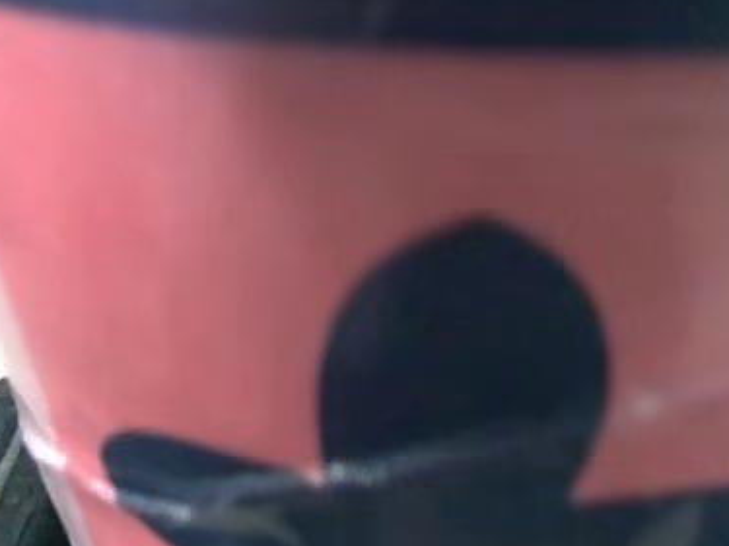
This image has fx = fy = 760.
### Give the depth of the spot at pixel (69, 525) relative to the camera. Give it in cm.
6.3 centimeters.

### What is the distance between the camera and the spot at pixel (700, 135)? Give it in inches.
1.8 inches.

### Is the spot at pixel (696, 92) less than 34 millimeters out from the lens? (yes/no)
No.

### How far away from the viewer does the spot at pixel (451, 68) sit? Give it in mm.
42 millimeters.

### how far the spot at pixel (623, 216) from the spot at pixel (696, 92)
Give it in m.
0.008 meters.

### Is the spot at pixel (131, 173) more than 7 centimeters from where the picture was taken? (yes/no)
No.

